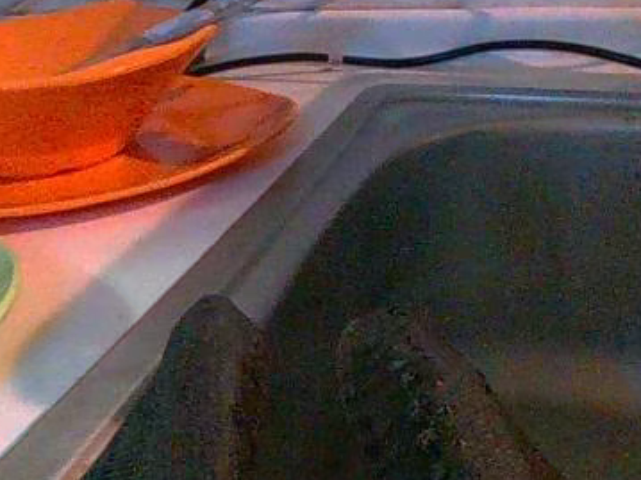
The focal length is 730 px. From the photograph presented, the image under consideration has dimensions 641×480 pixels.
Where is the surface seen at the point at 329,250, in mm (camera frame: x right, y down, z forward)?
(3, 5, 284)

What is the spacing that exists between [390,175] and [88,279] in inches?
6.33

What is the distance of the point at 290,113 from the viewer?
0.355 m

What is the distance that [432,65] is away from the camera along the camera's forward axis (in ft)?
1.577

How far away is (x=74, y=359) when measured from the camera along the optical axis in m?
0.206

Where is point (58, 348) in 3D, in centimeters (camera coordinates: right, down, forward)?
(-8.1, 3.3, 21.1)

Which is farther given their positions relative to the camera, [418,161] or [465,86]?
[465,86]

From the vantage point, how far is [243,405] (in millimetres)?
75

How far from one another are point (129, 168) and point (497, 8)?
0.872ft

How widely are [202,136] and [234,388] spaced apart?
0.985ft

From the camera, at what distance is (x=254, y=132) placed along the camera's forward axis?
13.96 inches

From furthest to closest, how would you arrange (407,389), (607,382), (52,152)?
(607,382) → (52,152) → (407,389)

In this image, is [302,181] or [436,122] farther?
[436,122]

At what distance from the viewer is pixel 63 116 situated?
29.2 centimetres

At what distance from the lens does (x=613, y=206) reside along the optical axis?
395mm

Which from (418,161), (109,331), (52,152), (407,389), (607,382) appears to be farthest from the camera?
(607,382)

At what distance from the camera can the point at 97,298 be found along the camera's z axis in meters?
0.238

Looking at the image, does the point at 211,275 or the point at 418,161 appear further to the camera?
the point at 418,161

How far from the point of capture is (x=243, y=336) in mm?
89

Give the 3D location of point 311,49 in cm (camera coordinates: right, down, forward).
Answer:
(-0.7, -13.0, 49.9)

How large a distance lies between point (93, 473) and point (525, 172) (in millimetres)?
355

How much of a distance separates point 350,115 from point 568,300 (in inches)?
6.36

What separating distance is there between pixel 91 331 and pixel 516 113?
0.892 ft
